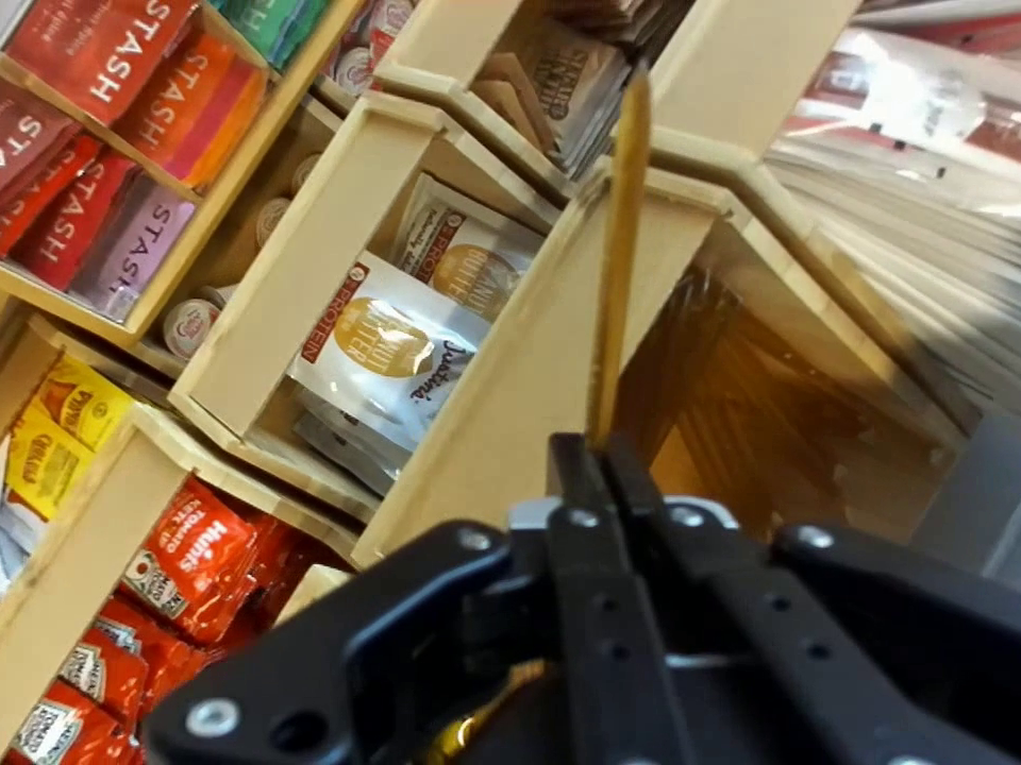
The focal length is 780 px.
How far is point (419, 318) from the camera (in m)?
0.355
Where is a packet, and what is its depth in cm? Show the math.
Location: (465, 248)
Edges: (436, 289), (483, 206)
Span in the image = √((483 − 436)² + (289 − 206)²) = 95 px
Real span ≈ 4.5 cm
Depth = focal length × real span / span in the image = 780 × 4.5 / 95 = 36.9 cm
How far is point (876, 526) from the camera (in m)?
0.321
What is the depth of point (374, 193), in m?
0.324
